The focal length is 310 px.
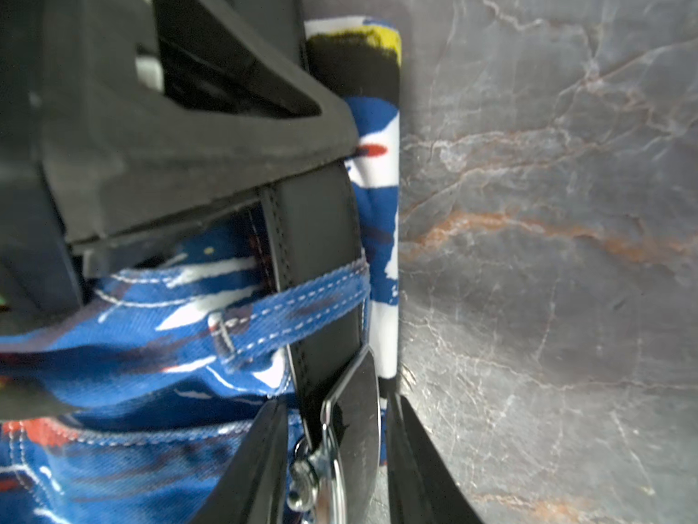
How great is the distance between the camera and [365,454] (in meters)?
0.11

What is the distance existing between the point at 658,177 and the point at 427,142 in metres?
0.07

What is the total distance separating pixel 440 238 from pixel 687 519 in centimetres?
12.6

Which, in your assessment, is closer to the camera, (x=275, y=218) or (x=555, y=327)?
(x=275, y=218)

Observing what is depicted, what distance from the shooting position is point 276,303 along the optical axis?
8.5 cm

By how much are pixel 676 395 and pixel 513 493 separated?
0.07 meters

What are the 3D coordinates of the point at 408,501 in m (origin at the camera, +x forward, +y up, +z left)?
(0.071, -0.050, -0.013)

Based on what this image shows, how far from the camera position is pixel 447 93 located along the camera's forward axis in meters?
0.12

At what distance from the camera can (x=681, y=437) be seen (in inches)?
4.54

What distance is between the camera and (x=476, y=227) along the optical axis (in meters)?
0.12

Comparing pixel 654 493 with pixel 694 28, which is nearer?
pixel 694 28

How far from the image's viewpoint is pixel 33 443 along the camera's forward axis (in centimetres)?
10.3

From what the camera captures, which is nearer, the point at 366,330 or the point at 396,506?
the point at 396,506

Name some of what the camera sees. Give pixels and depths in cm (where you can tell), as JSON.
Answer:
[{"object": "metal buckle", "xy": [355, 443], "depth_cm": 10.2}, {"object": "belt", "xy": [317, 233]}, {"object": "trousers", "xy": [134, 367]}]

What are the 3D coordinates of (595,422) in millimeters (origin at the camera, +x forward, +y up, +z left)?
(121, -55, -91)

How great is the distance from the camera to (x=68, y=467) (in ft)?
0.33

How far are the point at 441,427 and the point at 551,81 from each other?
0.426 feet

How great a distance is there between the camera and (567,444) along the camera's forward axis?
125 mm
